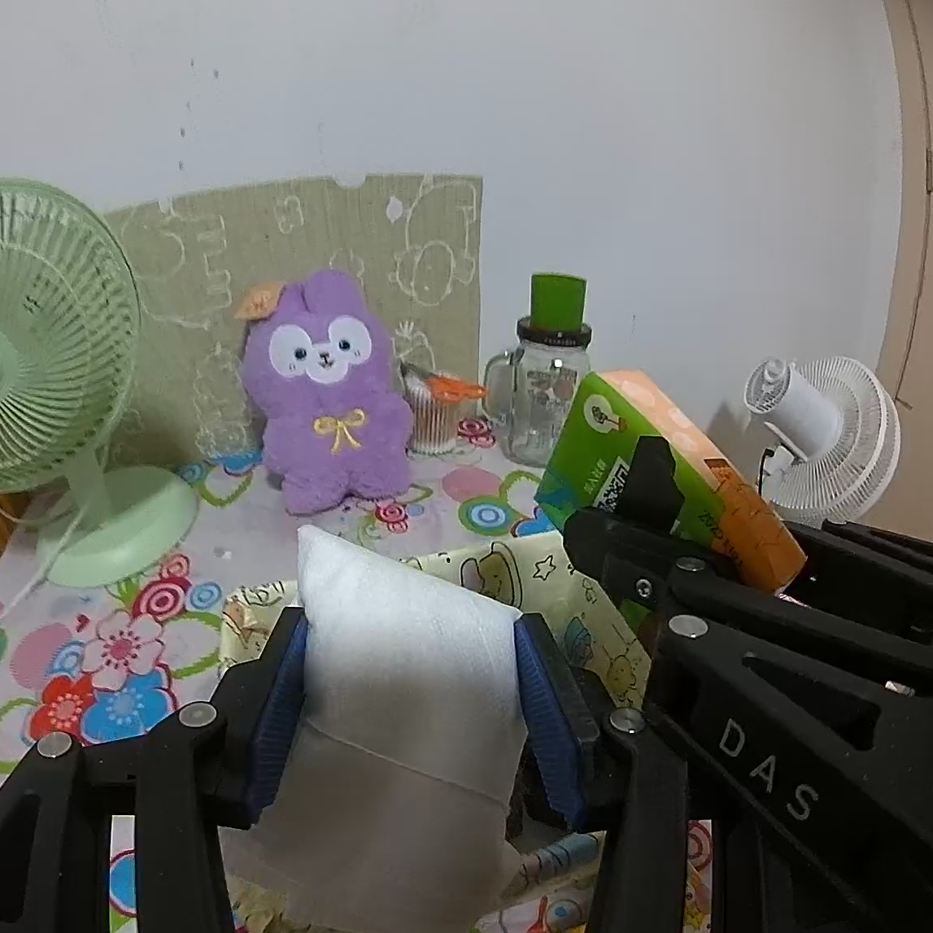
Would the green desk fan lead if the green desk fan and the white soft tissue pack got reeled in toward the camera together?
no
Knock the white soft tissue pack into the green desk fan: which way does the green desk fan go on camera, right or left?
left
Lowering the maximum range of a depth filter until one of the white soft tissue pack or the green desk fan is dropped, which goes first?
the green desk fan
From the viewpoint of someone standing in front of the camera but facing toward the lens, on which side, left or right, does the white soft tissue pack sit relative to the green desk fan?
left
If your eyes travel up the frame, which of the white soft tissue pack or the green desk fan is the final one they meet?
the green desk fan
